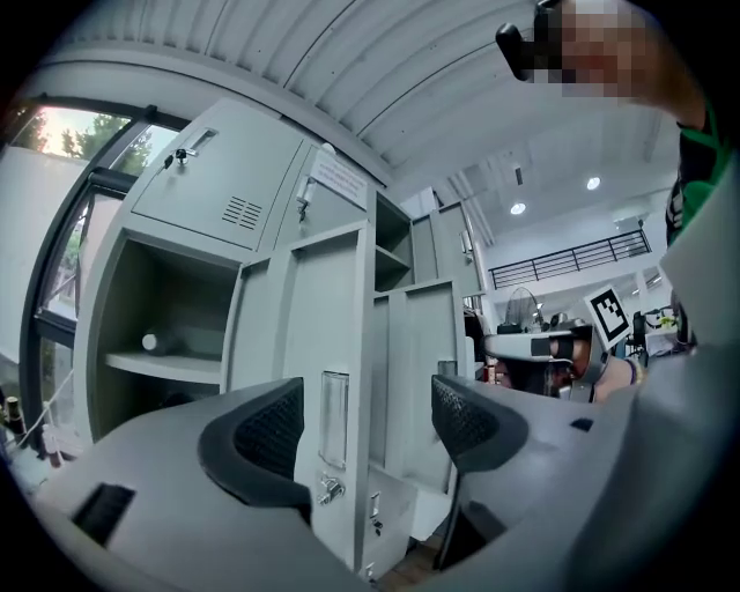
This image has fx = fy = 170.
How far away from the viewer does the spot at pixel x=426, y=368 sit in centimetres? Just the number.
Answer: 31.5
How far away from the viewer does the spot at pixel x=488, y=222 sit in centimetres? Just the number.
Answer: 500.9
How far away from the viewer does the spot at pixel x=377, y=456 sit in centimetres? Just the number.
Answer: 30.9
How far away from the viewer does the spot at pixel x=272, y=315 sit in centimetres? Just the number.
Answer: 20.8
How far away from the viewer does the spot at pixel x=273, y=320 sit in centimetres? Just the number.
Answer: 20.4
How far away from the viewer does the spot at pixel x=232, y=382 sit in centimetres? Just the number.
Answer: 23.0
